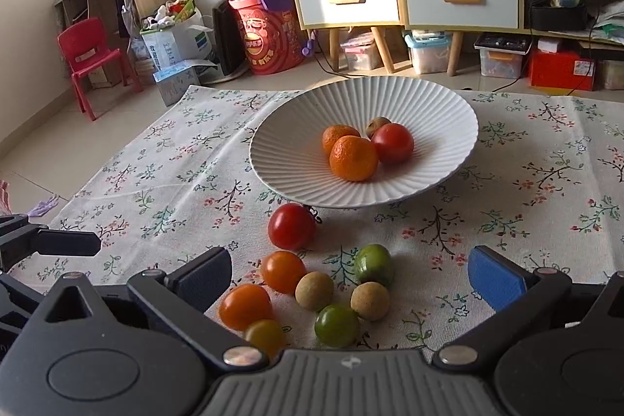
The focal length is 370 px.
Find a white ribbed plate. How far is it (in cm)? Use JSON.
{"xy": [451, 145], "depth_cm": 30.2}
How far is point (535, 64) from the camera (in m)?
1.03
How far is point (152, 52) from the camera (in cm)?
149.6
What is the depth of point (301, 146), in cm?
35.3
